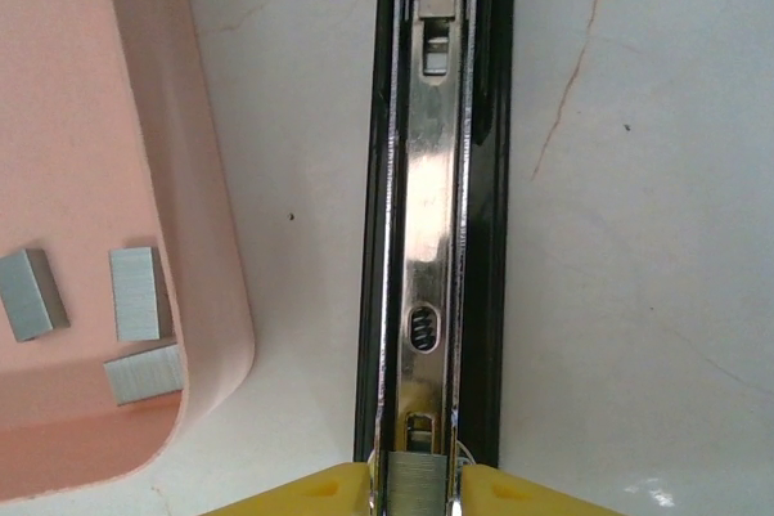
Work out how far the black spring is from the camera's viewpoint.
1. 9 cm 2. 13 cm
1.
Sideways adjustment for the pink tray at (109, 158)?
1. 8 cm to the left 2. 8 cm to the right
1.
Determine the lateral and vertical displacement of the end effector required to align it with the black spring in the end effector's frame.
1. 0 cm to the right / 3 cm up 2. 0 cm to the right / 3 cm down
1.
